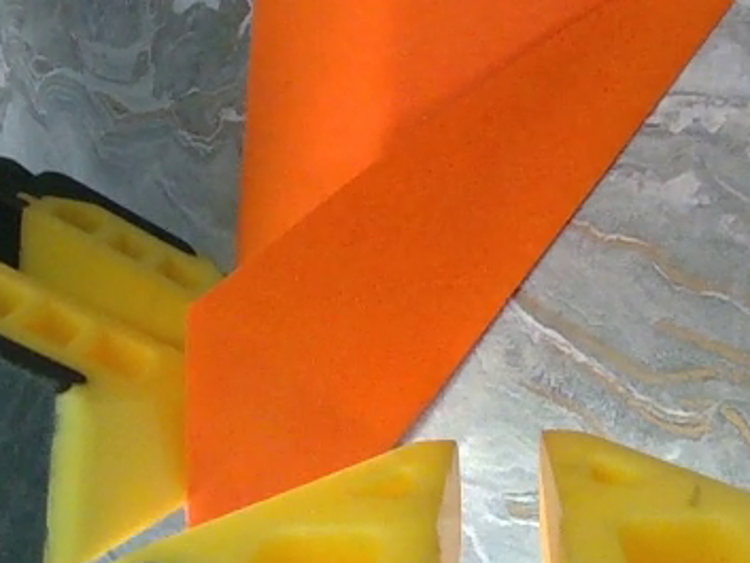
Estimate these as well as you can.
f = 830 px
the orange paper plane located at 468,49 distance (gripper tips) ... 0.073 metres
